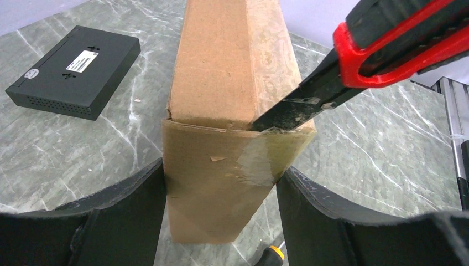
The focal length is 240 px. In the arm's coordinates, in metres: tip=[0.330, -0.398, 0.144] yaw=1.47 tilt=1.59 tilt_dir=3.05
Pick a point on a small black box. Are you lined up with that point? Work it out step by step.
Small black box: pixel (67, 86)
Where the gripper would land, going straight down: (224, 162)
Offset right in the picture: about -0.194 m
Offset up in the picture: about 0.153 m
Picture right, in the arm's axes = (cos(yaw), sin(yaw)) = (cos(1.47), sin(1.47)) = (0.101, 0.995)
Picture up, in the arm's axes = (-sin(yaw), cos(yaw)) = (-0.995, 0.101)
Move = offset right * picture right + offset up * picture up = -0.194 * (0.101, 0.995) + 0.153 * (-0.995, 0.101) = (-0.172, -0.178) m
Target = tip + move = (0.330, -0.398) + (-0.172, -0.178) = (0.158, -0.576) m
Distance to move = sqrt((-0.172)^2 + (-0.178)^2) = 0.248 m
Lined up (within 0.02 m)? 0.248 >= 0.02, so no
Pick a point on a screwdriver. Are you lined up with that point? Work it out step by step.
Screwdriver: pixel (271, 251)
Where the gripper would land, going straight down: (224, 162)
Offset right in the picture: about 0.056 m
Offset up in the picture: about -0.021 m
Picture right, in the arm's axes = (cos(yaw), sin(yaw)) = (cos(1.47), sin(1.47)) = (0.101, 0.995)
Picture up, in the arm's axes = (-sin(yaw), cos(yaw)) = (-0.995, 0.101)
Move = offset right * picture right + offset up * picture up = 0.056 * (0.101, 0.995) + (-0.021) * (-0.995, 0.101) = (0.027, 0.054) m
Target = tip + move = (0.330, -0.398) + (0.027, 0.054) = (0.357, -0.344) m
Distance to move = sqrt(0.027^2 + 0.054^2) = 0.060 m
Lined up (within 0.02 m)? 0.060 >= 0.02, so no
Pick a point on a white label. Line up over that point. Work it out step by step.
White label: pixel (87, 56)
Where the gripper would land, going straight down: (224, 162)
Offset right in the picture: about -0.195 m
Offset up in the picture: about 0.216 m
Picture right, in the arm's axes = (cos(yaw), sin(yaw)) = (cos(1.47), sin(1.47)) = (0.101, 0.995)
Picture up, in the arm's axes = (-sin(yaw), cos(yaw)) = (-0.995, 0.101)
Move = offset right * picture right + offset up * picture up = -0.195 * (0.101, 0.995) + 0.216 * (-0.995, 0.101) = (-0.235, -0.172) m
Target = tip + move = (0.330, -0.398) + (-0.235, -0.172) = (0.095, -0.570) m
Distance to move = sqrt((-0.235)^2 + (-0.172)^2) = 0.291 m
Lined up to begin with (within 0.02 m)? 0.291 >= 0.02, so no
